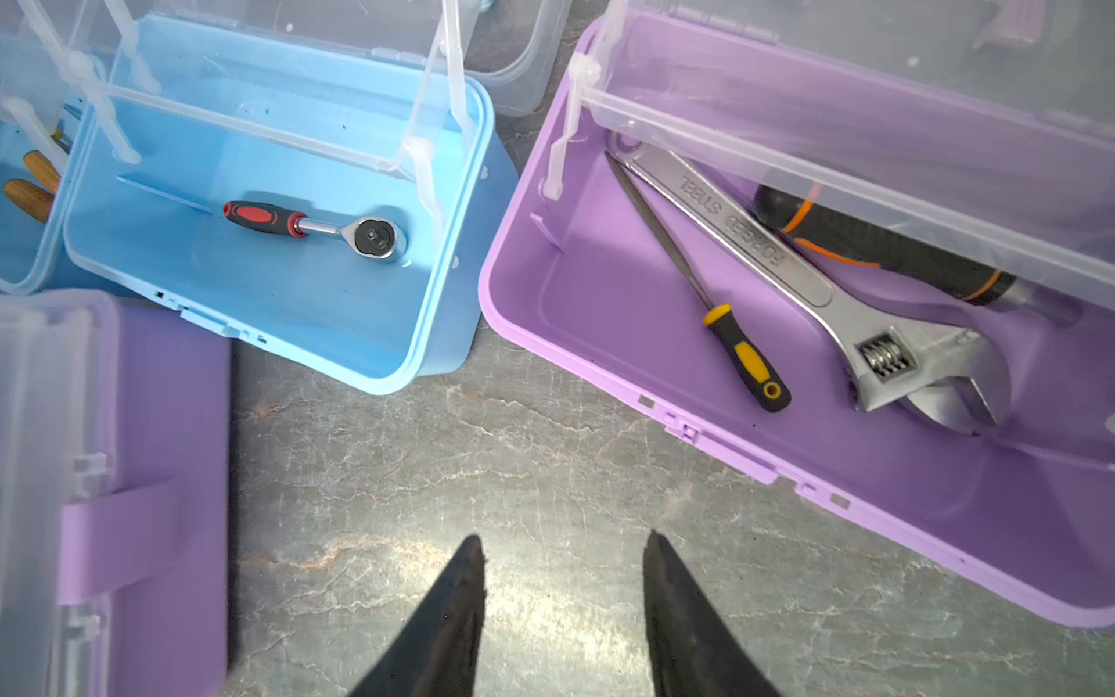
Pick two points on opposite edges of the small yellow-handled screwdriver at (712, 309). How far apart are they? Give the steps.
Actual size ≈ 17.1 cm
Edges: (608, 161), (782, 409)
Size in the image = sqrt((782 - 608)^2 + (409 - 161)^2) = 303 px
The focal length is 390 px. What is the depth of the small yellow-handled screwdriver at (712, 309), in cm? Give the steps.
Distance = focal length * actual size / size in the image = 390 * 17.1 / 303 = 22.0 cm
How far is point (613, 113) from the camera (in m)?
0.16
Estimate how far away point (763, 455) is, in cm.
15.8
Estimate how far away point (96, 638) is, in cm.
20.7
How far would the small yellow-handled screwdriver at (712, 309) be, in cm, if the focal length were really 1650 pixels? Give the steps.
Distance = focal length * actual size / size in the image = 1650 * 17.1 / 303 = 93.1 cm
